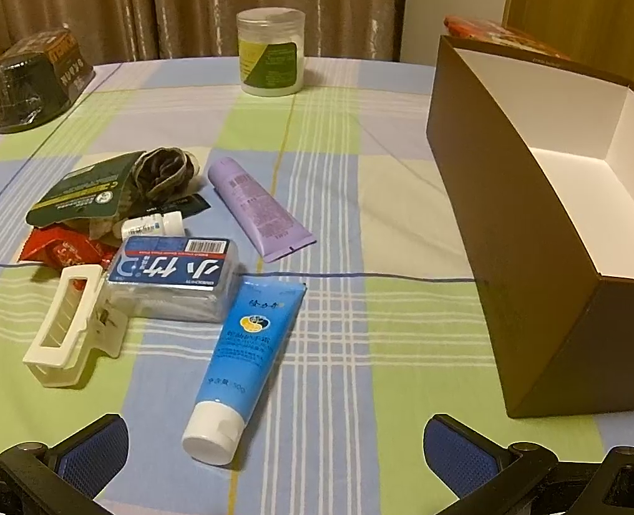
Could you estimate how far the desk located at (336,137) is from the camera, in centimetres? Reply in plain English.
Answer: From the lens, the desk located at (336,137) is about 48 centimeters away.
Could you estimate how far the dark scrunchie located at (165,168) is from the camera, in centimetres? Reply in plain English.
Answer: From the lens, the dark scrunchie located at (165,168) is about 36 centimeters away.
Could you estimate how far the dark green packet located at (80,190) is from the camera, in centimetres? Reply in plain English.
Answer: From the lens, the dark green packet located at (80,190) is about 34 centimeters away.
Could you estimate how far the purple tube located at (258,206) is from the camera, in centimetres? Reply in plain English.
Answer: From the lens, the purple tube located at (258,206) is about 36 centimeters away.
Could you estimate how far the red wrapper located at (62,249) is from the camera, in centimetres? Reply in plain English.
Answer: From the lens, the red wrapper located at (62,249) is about 31 centimeters away.
Could you estimate how far the blue label located at (174,277) is from the camera, in centimetres? Reply in plain English.
Answer: From the lens, the blue label located at (174,277) is about 28 centimeters away.
I want the depth gap: how far behind the blue tube located at (246,349) is the little white bottle located at (152,224), in centimetres? Reply in plain English.
Answer: The extra depth of the little white bottle located at (152,224) over the blue tube located at (246,349) is 7 centimeters.
